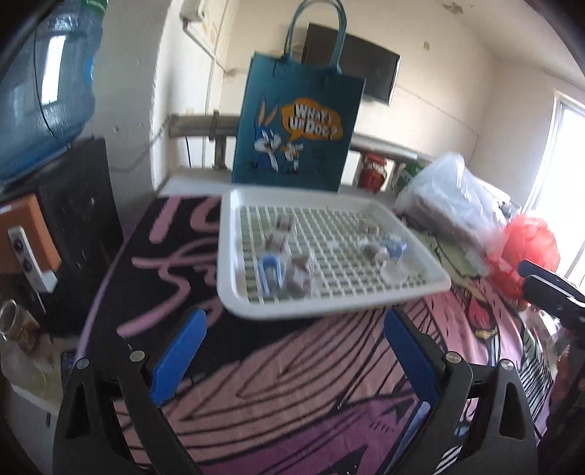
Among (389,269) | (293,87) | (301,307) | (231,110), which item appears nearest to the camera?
(301,307)

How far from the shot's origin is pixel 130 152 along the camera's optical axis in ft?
1.11

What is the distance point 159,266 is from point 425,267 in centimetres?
38.5

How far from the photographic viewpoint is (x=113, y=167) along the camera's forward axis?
336 millimetres

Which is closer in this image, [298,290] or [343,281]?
[298,290]

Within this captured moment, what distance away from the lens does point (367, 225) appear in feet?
1.33

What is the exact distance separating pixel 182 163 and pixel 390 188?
0.66 metres

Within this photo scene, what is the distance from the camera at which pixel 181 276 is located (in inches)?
9.33

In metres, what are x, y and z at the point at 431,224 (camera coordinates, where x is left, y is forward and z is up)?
(-0.328, 0.465, 0.049)

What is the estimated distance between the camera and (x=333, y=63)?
1.189 ft

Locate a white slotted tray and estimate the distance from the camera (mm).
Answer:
(331, 251), 316 mm

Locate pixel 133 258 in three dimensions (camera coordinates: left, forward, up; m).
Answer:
(0.206, 0.235, -0.018)

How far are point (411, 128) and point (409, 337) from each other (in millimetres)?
2070

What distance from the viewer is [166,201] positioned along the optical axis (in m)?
0.35

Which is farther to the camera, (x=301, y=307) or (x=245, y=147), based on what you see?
(x=245, y=147)

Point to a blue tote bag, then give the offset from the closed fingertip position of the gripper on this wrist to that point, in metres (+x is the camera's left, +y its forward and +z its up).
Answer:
(298, 124), offset (-0.010, 0.309, 0.298)

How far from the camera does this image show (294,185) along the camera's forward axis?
20.03 inches

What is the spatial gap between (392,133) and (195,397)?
79.21 inches

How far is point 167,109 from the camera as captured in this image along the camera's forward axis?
14.97 inches

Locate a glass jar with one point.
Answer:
(16, 325)
